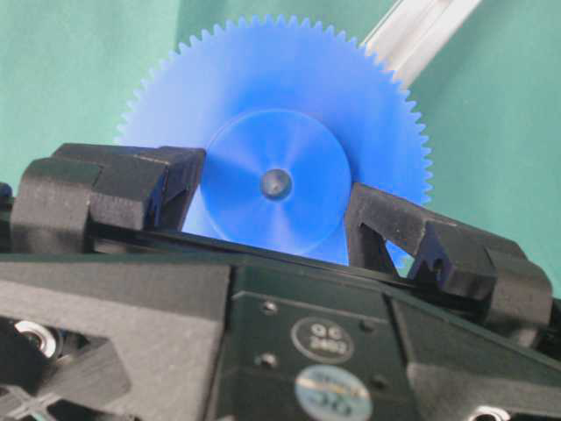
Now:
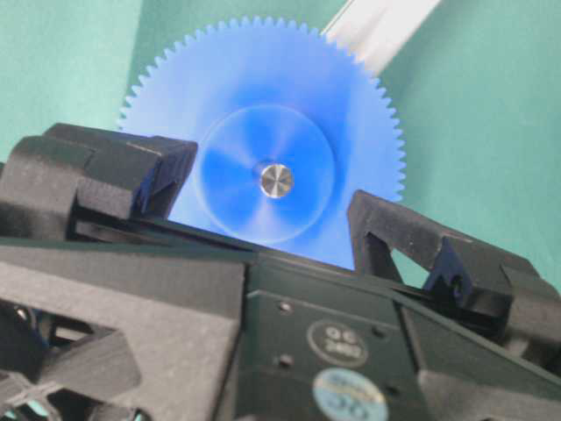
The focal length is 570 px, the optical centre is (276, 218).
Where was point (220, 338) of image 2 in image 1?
moved
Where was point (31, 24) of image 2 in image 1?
[104, 105]
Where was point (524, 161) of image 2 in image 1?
[538, 219]
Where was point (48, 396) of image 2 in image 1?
moved
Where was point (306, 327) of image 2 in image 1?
moved
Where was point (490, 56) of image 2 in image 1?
[507, 126]
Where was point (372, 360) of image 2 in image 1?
on the gripper
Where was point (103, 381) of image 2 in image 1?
moved
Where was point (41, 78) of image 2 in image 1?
hidden
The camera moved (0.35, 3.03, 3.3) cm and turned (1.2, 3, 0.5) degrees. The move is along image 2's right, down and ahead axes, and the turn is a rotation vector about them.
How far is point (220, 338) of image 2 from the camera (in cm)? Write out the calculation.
Match in image 1: it moved, so can't triangulate
Estimated depth: about 8.9 cm
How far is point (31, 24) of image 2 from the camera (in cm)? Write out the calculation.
Match in image 1: (104, 105)
Lens distortion: small
With the camera's turn undone = (104, 105) rotated by (-1.2, -3, -0.5) degrees = (71, 117)
Shift in y = 117 - 24 = 93 px
Pixels from centre = 117 - 218 = -101 px
Depth = (focal length * move down - pixels from centre * move ahead) / shift = (570 * 3.03 - (-101) * 3.3) / 93 = (1727.1 - (-333.3)) / 93 = 2060.4 / 93 = 22.2 cm
